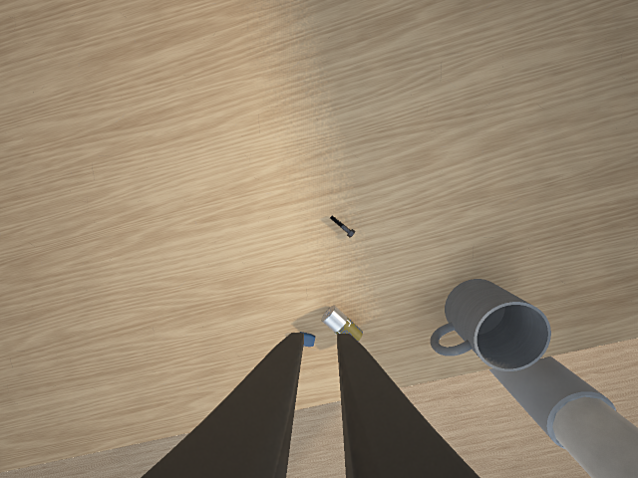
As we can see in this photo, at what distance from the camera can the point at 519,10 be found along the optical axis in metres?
0.312

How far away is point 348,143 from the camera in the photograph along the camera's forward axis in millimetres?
341

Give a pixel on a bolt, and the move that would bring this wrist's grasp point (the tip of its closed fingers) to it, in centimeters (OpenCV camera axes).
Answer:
(343,227), offset (2.9, -6.5, 20.5)

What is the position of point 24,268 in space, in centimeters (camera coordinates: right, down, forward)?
(-39.1, 3.9, 38.0)

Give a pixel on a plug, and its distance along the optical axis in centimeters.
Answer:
[308,340], 37.9 centimeters

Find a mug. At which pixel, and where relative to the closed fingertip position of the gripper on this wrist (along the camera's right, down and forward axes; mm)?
[499, 333], offset (227, 67, 213)

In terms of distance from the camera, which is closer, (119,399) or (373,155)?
(373,155)

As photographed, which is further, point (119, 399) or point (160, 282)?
point (119, 399)

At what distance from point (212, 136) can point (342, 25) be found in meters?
0.194

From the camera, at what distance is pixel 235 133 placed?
13.50 inches

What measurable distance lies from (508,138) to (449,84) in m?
0.095

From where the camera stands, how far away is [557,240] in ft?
1.162

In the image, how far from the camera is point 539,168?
0.340m

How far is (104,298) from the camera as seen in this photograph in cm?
38.4

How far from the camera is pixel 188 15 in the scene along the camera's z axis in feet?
1.057

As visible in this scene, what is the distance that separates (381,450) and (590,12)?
18.75 inches

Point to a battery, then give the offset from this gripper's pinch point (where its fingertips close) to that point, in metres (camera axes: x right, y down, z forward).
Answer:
(341, 323), offset (0.027, 0.053, 0.208)

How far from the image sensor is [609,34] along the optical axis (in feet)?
1.030

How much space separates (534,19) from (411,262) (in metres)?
0.300

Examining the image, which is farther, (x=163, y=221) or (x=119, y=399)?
(x=119, y=399)

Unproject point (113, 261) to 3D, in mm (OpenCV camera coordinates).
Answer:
(-270, 29, 375)
